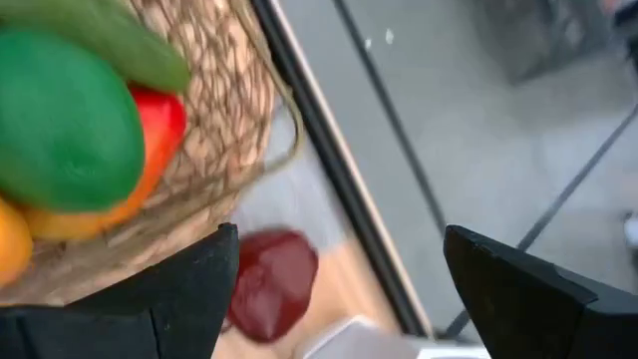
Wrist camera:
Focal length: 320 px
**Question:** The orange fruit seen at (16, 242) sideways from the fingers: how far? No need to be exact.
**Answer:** Roughly 5 inches to the left for the orange fruit seen at (16, 242).

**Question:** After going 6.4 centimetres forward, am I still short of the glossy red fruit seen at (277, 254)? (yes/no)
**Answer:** yes

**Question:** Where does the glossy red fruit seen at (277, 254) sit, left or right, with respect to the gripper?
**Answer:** Hmm, left.

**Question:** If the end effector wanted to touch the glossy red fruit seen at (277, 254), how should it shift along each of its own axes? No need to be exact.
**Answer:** In the end effector's own frame, reaching the glossy red fruit seen at (277, 254) takes a move of 2 inches to the left, 3 inches down and 5 inches forward.

